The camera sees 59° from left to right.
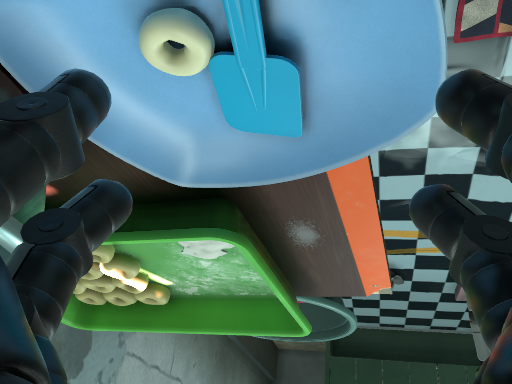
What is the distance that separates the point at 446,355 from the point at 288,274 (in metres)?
1.510

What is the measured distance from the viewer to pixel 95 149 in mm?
417

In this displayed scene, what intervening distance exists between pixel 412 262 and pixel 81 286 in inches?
39.41

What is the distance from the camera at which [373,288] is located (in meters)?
0.626

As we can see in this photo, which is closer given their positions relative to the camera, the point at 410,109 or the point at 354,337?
the point at 410,109

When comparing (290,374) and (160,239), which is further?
(290,374)

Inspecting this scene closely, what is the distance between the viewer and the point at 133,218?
1.557 feet

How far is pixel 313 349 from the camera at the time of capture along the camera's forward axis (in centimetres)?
241.8

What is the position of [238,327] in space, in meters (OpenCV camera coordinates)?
(-0.027, 0.208, 0.689)

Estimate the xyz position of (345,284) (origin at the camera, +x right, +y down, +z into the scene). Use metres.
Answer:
(0.125, 0.129, 0.626)

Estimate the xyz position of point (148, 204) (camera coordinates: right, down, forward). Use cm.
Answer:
(-11.7, 1.4, 48.8)

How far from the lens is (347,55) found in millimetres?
285

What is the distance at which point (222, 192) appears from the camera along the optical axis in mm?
456

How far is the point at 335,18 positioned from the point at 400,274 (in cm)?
131.1

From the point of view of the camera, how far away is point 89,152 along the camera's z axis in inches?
16.64

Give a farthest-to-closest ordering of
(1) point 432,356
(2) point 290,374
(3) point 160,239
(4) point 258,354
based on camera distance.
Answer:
(2) point 290,374 → (4) point 258,354 → (1) point 432,356 → (3) point 160,239

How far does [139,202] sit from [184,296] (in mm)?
286

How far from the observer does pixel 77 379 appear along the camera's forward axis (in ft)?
2.810

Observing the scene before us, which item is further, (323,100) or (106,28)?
(323,100)

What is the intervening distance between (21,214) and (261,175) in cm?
18.2

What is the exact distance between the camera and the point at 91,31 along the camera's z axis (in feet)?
0.965

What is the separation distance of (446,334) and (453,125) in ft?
6.537

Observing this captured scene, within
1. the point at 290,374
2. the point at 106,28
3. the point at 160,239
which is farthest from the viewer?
the point at 290,374
